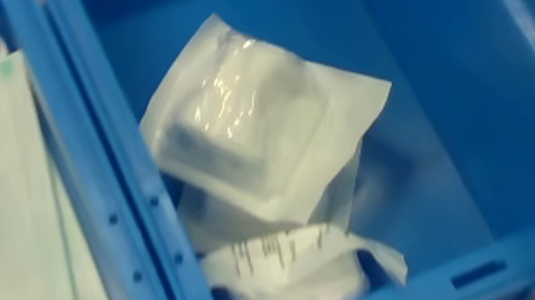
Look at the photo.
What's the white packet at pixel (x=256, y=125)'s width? 7.9 centimeters
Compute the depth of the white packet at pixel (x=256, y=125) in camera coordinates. 40.5 centimeters
